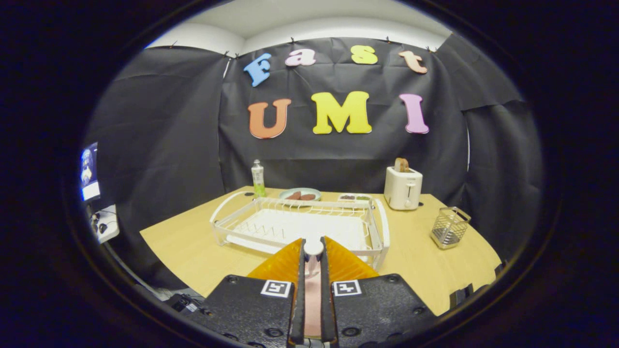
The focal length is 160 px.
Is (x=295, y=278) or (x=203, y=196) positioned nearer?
(x=295, y=278)

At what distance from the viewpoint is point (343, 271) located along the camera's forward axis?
8.3cm

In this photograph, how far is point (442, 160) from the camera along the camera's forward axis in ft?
2.406

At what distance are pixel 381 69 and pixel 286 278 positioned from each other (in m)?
1.181

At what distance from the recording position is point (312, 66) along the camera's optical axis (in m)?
0.775

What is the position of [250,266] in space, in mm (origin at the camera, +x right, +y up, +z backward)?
(-137, -220, -261)

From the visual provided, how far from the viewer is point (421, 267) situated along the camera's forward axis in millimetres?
219

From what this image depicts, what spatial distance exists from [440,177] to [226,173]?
147.1 centimetres

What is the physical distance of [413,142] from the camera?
769 millimetres

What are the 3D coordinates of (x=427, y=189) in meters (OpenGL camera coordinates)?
(0.721, -0.084, -0.792)

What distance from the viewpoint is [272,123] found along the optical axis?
0.903 m

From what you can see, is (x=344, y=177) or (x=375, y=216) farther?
(x=344, y=177)

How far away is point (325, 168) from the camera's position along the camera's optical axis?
90.8 cm

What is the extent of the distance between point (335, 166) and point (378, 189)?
302 millimetres

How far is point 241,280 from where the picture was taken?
0.201 ft

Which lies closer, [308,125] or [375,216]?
[375,216]

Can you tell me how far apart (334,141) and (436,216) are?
27.39 inches

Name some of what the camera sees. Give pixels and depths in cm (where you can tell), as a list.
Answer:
- pink plate (312,299)
- white dish rack (300,224): 46.2 cm
